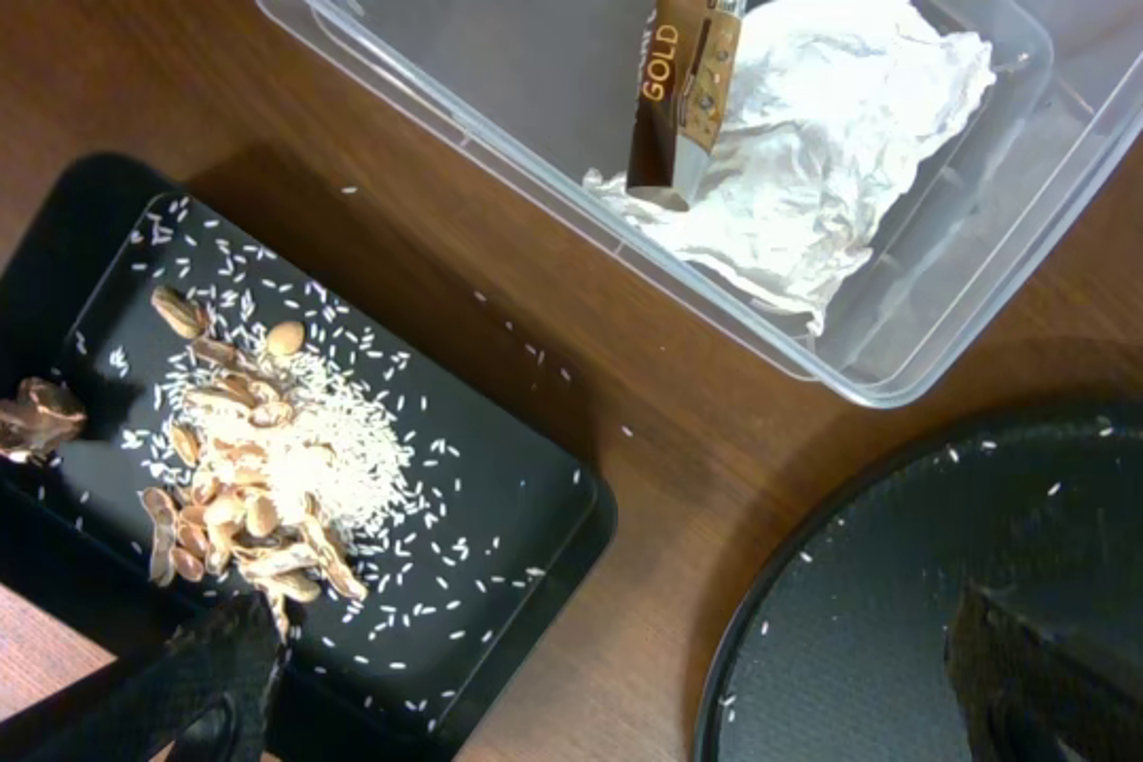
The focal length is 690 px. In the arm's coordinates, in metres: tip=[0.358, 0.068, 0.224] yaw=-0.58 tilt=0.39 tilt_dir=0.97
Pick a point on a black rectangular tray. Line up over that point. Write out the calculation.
Black rectangular tray: pixel (47, 525)
Spot straight below the gripper: (614, 419)
Gap right in the picture ≈ -0.271 m
Gap up in the picture ≈ -0.055 m
Picture right, in the arm's axes = (cos(yaw), sin(yaw)) = (cos(-0.58), sin(-0.58)) = (0.836, -0.548)
Picture up, in the arm's axes = (-sin(yaw), cos(yaw)) = (0.548, 0.836)
Move = gap right × picture right + gap up × picture up = -0.271 × (0.836, -0.548) + (-0.055) × (0.548, 0.836) = (-0.257, 0.103) m
Goal = tip + move = (0.358, 0.068) + (-0.257, 0.103) = (0.101, 0.171) m
Distance to move = √((-0.257)² + 0.103²) = 0.277 m
Lined up already (within 0.02 m)? 0.277 ≥ 0.02, so no
